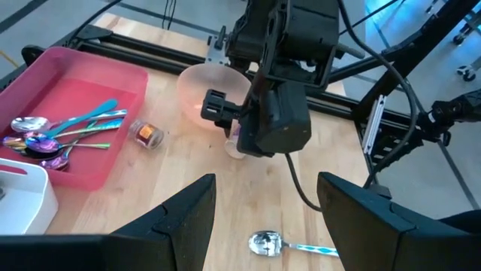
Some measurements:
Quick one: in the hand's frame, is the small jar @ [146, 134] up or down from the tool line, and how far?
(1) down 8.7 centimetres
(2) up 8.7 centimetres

1

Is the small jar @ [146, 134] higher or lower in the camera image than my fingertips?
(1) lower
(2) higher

2

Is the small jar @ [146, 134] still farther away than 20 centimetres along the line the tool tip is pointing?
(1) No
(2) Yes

2

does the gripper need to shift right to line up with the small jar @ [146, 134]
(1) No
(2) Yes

1

